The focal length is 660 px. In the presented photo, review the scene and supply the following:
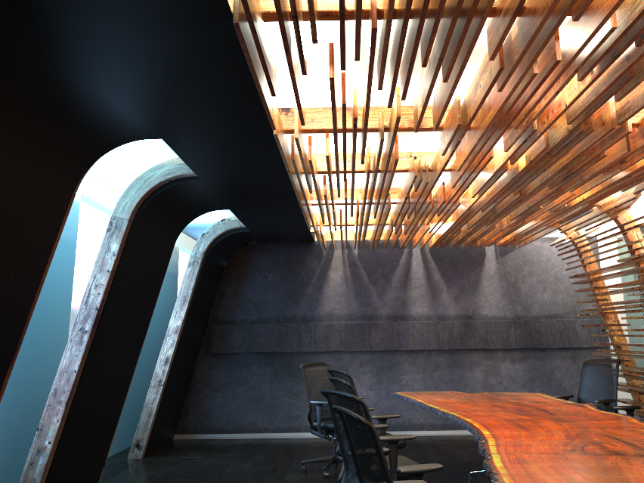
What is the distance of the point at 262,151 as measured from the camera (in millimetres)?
5444

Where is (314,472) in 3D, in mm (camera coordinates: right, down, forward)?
(-78, 2677, 8182)

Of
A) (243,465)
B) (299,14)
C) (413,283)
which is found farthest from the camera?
(413,283)

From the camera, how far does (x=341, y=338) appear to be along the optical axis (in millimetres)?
11059

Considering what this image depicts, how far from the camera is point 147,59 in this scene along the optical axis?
3.57 m

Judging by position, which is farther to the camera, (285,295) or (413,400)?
(285,295)

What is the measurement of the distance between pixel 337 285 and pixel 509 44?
315 inches

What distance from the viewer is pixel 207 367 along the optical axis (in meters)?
11.1

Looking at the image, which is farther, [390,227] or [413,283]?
[413,283]

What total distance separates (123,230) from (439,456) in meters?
5.22

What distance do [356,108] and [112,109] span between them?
5.35ft

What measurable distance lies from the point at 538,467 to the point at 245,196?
14.1ft

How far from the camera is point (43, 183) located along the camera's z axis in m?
4.55

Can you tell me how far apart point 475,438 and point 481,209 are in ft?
9.89

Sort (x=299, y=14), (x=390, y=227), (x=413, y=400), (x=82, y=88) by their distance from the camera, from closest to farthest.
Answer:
(x=299, y=14)
(x=82, y=88)
(x=413, y=400)
(x=390, y=227)

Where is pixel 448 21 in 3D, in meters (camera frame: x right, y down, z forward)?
(0.58, -1.00, 2.92)

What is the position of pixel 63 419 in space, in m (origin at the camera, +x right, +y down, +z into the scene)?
(-2.30, 1.56, 6.22)

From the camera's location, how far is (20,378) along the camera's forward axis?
6.89m

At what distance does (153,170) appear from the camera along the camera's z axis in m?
6.45

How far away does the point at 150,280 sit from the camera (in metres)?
7.48

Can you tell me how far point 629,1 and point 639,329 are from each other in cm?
594

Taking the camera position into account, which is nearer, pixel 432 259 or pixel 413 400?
pixel 413 400

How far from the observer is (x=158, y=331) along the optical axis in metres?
11.8
